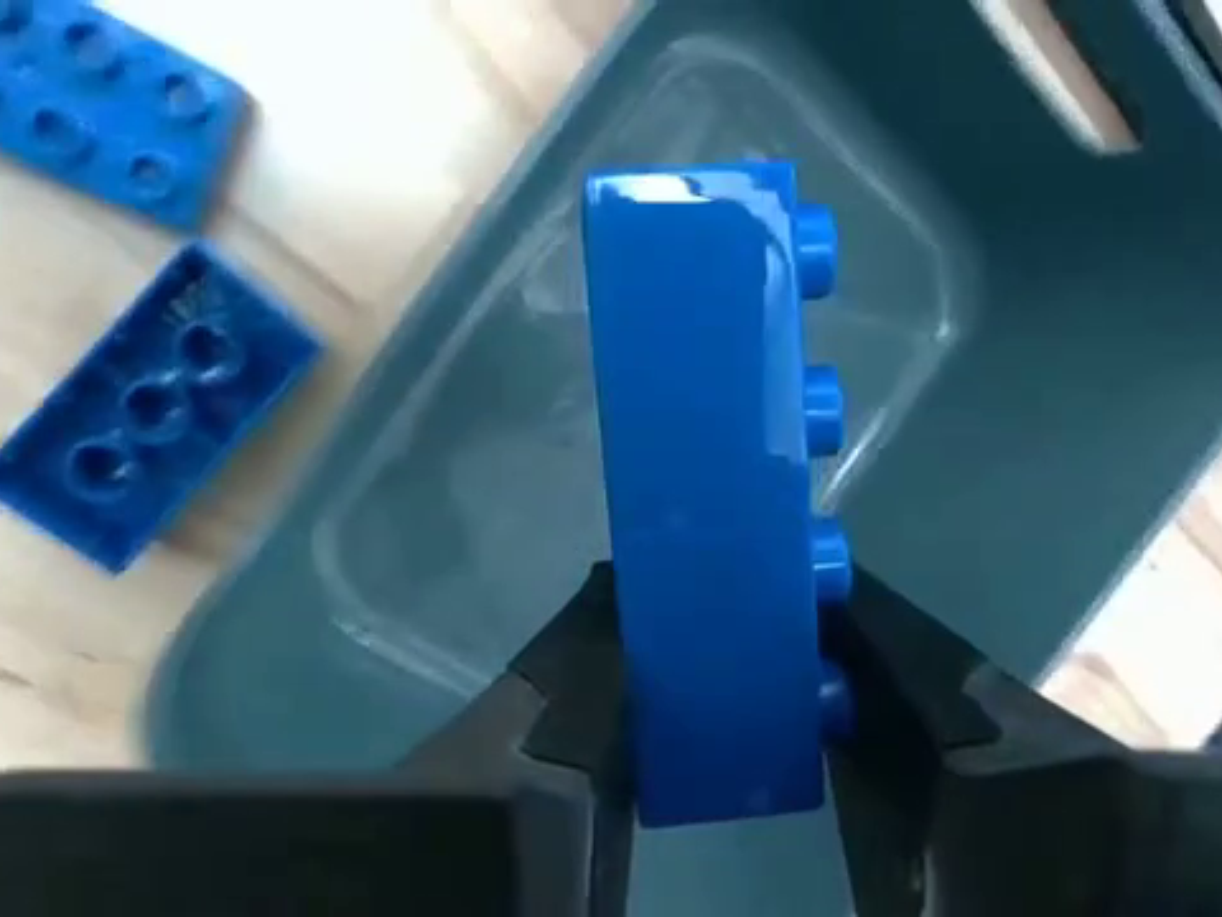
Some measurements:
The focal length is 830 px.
the long blue block at pixel <688, 485> width across ... 1.9 cm
true length of the long blue block at pixel <688, 485> ... 6.1 cm
